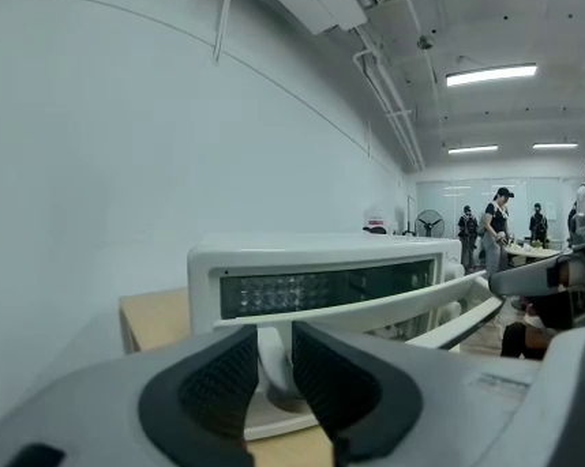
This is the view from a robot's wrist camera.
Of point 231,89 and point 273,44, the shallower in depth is point 231,89.
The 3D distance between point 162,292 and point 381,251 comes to 89.2 cm.
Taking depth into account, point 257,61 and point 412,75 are 317.2 cm apart.
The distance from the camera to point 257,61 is 118.7 cm.
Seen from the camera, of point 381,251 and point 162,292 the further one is point 162,292.
